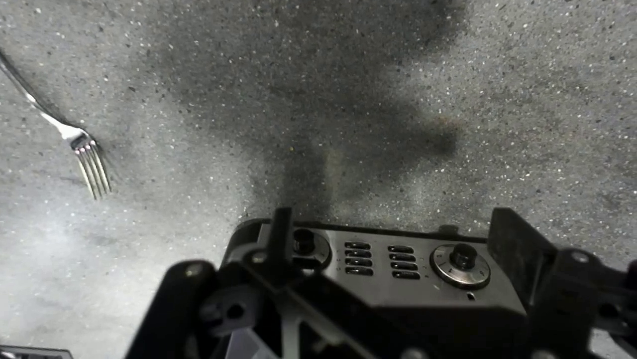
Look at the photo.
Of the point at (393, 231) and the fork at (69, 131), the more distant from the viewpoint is the point at (393, 231).
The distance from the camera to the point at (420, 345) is 72 millimetres.
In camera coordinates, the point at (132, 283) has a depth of 426 millimetres.
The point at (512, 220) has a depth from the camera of 144 millimetres.
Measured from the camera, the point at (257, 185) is 342 millimetres away.
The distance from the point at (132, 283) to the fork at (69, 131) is 200 millimetres.
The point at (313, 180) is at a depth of 338 millimetres.
